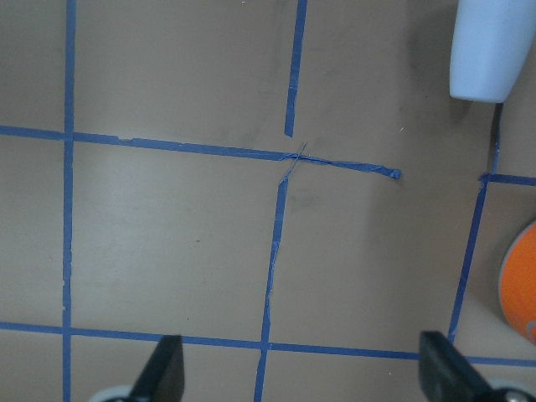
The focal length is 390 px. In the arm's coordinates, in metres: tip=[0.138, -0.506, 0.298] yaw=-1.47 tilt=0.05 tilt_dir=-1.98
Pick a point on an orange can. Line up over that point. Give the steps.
Orange can: at (517, 270)
Spot straight below the gripper: (270, 219)
Gap right in the picture: about 0.274 m
Gap up in the picture: about -0.059 m
Picture right, in the arm's axes = (cos(yaw), sin(yaw)) = (cos(-1.47), sin(-1.47)) = (0.101, -0.995)
Picture up, in the arm's axes = (-sin(yaw), cos(yaw)) = (0.995, 0.101)
Move = gap right * picture right + gap up * picture up = 0.274 * (0.101, -0.995) + (-0.059) * (0.995, 0.101) = (-0.031, -0.279) m
Target = tip + move = (0.138, -0.506) + (-0.031, -0.279) = (0.107, -0.785) m
Distance to move = sqrt((-0.031)^2 + (-0.279)^2) = 0.281 m
Lined up already (within 0.02 m)? 0.281 >= 0.02, so no
